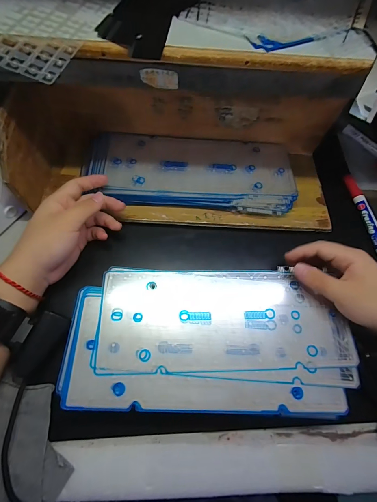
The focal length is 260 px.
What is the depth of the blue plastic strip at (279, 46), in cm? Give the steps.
Endpoints: (244, 37), (314, 40)
Real span: about 6.2 cm
Apparent span = sqrt((314 - 244)^2 + (40 - 37)^2) = 70 px
Depth = focal length * real span / apparent span = 260 * 6.2 / 70 = 23.0 cm
